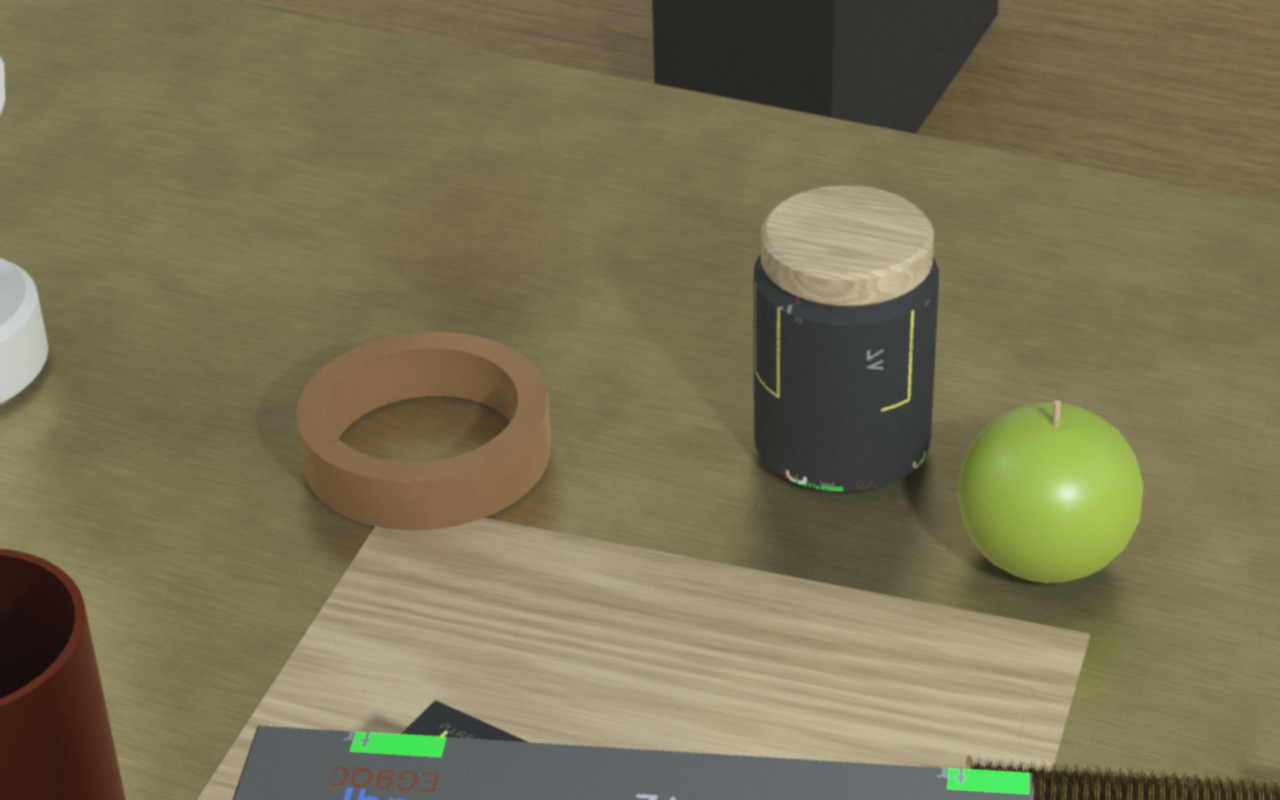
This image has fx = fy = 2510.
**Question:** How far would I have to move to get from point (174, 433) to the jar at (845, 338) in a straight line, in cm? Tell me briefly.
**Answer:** From point (174, 433) to the jar at (845, 338) it is 28.4cm.

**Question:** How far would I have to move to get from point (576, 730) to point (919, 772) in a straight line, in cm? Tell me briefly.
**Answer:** From point (576, 730) to point (919, 772) it is 33.1cm.

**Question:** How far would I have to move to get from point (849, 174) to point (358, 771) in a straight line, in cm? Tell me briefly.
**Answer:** From point (849, 174) to point (358, 771) it is 65.7cm.

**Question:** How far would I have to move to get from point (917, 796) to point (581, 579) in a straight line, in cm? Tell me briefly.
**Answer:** From point (917, 796) to point (581, 579) it is 39.9cm.

